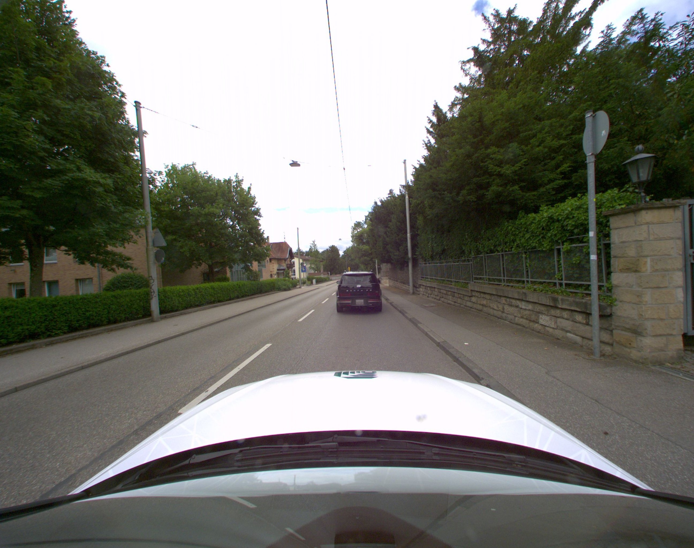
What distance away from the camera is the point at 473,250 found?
8.13 metres

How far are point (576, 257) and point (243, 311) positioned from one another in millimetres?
13348

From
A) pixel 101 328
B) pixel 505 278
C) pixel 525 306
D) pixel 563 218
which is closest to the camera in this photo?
pixel 563 218

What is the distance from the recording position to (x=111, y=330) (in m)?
8.99

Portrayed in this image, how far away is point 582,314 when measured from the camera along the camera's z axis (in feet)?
14.1

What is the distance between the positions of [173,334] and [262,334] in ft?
10.4

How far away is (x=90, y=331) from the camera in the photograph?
352 inches

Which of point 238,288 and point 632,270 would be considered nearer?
point 632,270

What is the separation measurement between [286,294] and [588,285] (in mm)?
24446

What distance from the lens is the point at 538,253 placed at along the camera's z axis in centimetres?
551

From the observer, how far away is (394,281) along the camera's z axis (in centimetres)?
2567

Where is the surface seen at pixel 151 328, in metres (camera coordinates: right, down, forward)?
(-7.30, 2.02, 9.48)

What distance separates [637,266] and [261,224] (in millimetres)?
23939

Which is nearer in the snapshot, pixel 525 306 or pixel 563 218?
pixel 563 218

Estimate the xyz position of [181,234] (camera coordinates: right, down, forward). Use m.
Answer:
(-12.81, -2.81, 19.58)

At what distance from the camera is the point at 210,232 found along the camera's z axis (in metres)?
19.1

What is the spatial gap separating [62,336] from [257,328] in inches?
233

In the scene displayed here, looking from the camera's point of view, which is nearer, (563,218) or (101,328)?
(563,218)

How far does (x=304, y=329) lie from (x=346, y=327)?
1.25 metres

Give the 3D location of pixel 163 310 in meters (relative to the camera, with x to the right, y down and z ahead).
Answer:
(-8.77, 1.73, 12.09)

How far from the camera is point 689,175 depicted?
5186mm

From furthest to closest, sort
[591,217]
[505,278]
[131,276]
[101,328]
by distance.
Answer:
[131,276] > [101,328] > [505,278] > [591,217]

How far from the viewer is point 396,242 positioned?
18251 mm
